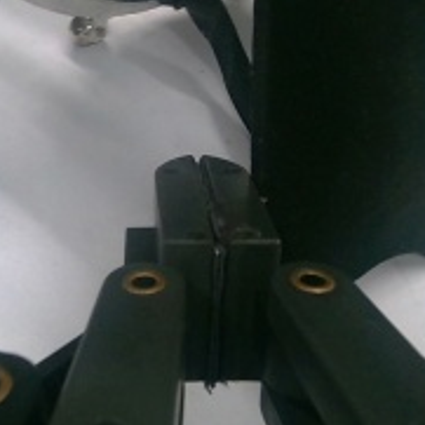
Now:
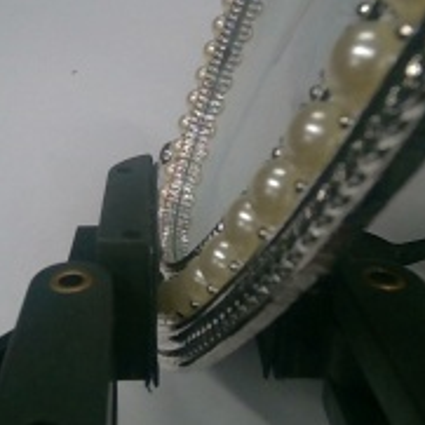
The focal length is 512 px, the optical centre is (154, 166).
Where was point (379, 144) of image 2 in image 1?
moved
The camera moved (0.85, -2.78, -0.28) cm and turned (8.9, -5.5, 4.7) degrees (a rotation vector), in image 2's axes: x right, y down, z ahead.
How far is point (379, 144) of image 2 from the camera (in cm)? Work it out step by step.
Match in image 1: it moved, so can't triangulate
Depth ~ 5.0 cm
